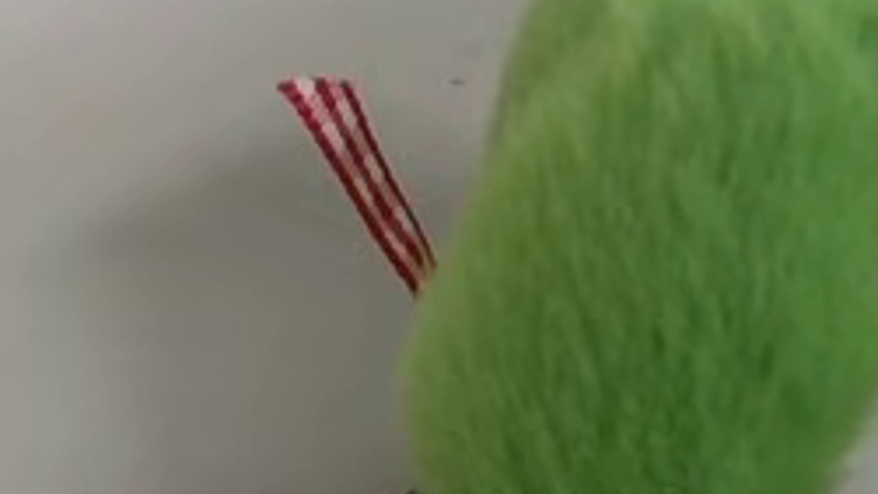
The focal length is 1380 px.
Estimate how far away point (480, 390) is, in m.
0.068
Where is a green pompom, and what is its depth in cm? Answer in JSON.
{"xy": [757, 75], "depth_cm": 6.4}
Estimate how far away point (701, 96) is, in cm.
6.4
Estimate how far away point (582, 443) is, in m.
0.066
